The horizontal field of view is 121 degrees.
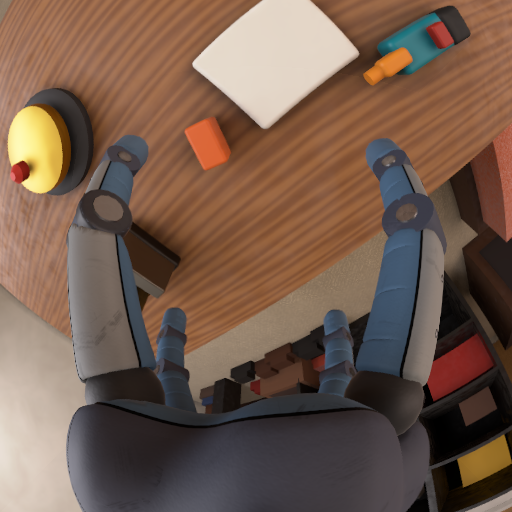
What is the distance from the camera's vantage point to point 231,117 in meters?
0.234

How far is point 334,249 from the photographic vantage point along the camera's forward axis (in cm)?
34.0

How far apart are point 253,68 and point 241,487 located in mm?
270

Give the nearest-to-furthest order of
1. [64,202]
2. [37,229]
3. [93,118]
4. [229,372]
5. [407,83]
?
[407,83]
[93,118]
[64,202]
[37,229]
[229,372]

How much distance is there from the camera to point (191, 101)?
0.725 feet

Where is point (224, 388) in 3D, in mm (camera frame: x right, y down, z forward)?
(-302, 1271, 2067)

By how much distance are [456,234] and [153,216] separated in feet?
5.322

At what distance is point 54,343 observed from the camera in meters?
1.775

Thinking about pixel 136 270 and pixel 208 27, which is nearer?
pixel 208 27

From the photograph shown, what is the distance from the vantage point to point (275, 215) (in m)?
0.309

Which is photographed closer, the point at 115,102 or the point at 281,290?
the point at 115,102

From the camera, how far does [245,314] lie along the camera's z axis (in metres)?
0.429

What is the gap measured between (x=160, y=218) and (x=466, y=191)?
1.282m

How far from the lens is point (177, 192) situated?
289mm

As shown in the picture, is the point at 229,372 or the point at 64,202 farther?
the point at 229,372

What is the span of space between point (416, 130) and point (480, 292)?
175.2cm

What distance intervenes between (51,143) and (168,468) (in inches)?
12.88

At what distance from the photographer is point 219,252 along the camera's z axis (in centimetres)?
34.5

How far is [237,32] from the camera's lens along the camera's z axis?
0.162 metres

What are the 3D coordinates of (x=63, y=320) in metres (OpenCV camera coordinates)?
(-0.511, 0.171, 0.483)

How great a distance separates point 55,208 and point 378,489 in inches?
17.79

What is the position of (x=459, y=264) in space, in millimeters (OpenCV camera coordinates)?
(1441, 60, 1284)

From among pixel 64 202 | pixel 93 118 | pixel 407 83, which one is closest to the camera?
pixel 407 83
